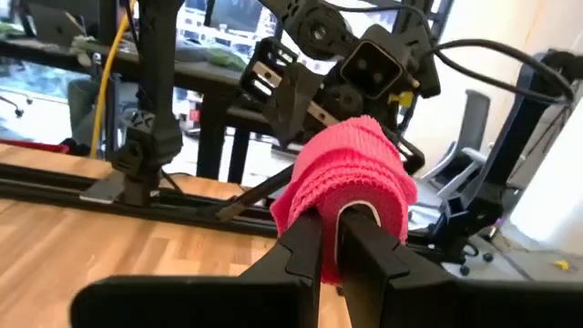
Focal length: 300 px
Question: Determine whether pixel (68, 49) is located at a distance greater than 0.74 m from the camera.
Answer: Yes

Question: Quick one: depth of pixel (510, 16)?
Answer: 2.76 m

Question: How far into the scene is pixel (485, 270), counting from the camera?
Answer: 2.03 m

Question: Where along the depth axis is pixel (143, 66), counting from the camera?
Answer: 0.43 m

Question: How far is pixel (331, 148) from where the picture was taken?
Answer: 0.11 m

Question: Pixel (510, 16) to pixel (331, 148), how far?
Answer: 3.63 m

Question: Roughly how far is pixel (485, 270) from pixel (68, 49) in the actual scene?
Answer: 2.96 m

Question: Find the depth of pixel (546, 42).
Answer: 2.78 m

